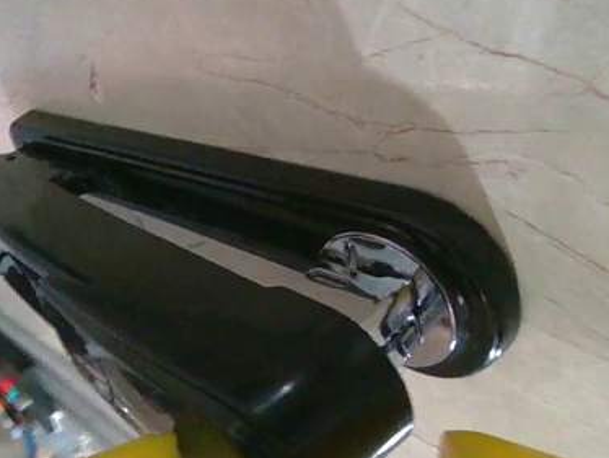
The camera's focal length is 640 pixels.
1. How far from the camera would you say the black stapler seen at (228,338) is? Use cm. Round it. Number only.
9
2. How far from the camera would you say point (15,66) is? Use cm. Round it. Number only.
18
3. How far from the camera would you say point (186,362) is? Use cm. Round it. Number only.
9
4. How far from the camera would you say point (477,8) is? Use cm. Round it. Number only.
8
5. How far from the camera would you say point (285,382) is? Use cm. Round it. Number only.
8
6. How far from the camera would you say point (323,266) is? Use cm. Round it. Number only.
12
